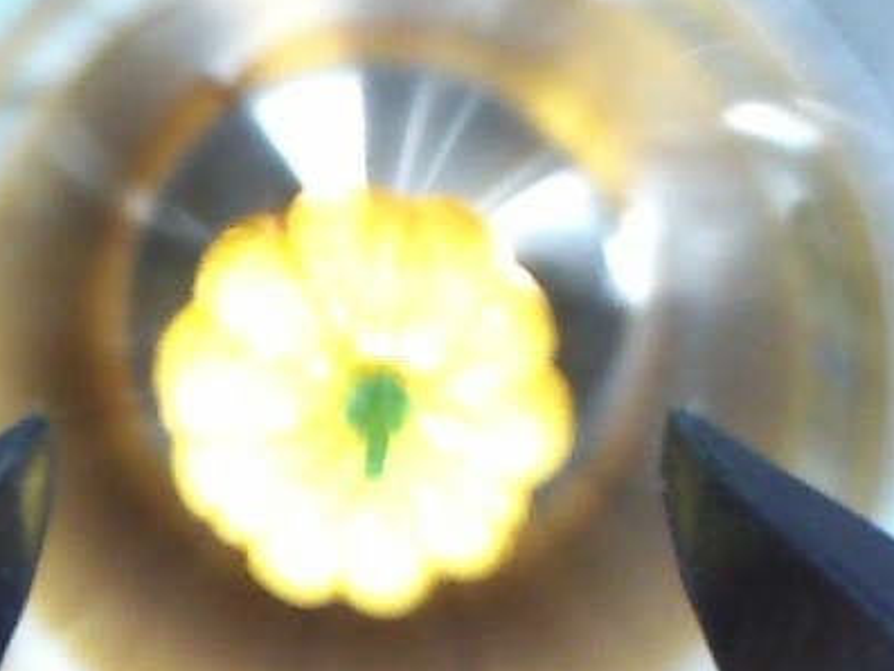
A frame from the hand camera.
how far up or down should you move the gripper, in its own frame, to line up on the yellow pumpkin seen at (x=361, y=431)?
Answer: down by 1.2 in
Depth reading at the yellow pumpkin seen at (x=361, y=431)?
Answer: 7.1 in
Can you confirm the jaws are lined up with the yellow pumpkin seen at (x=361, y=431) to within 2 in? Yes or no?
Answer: yes
